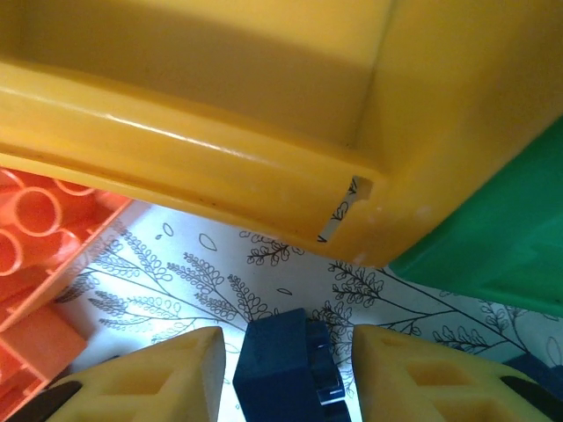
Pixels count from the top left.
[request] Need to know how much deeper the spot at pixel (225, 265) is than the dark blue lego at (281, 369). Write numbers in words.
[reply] twenty-nine millimetres
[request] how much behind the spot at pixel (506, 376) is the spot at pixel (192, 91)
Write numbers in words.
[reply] thirty-six millimetres
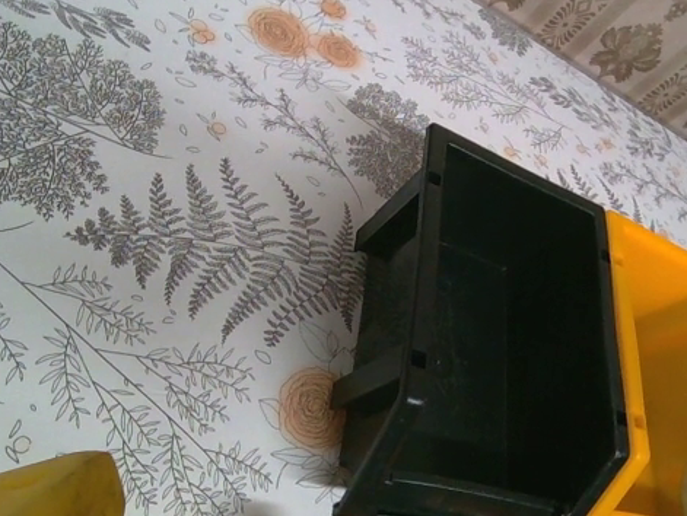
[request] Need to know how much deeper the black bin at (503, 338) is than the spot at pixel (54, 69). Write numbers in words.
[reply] forty-nine millimetres
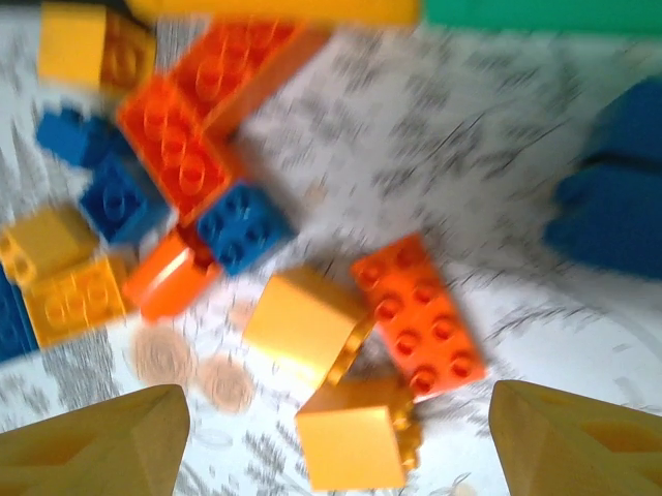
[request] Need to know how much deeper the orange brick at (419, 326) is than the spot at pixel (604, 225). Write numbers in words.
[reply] forty millimetres
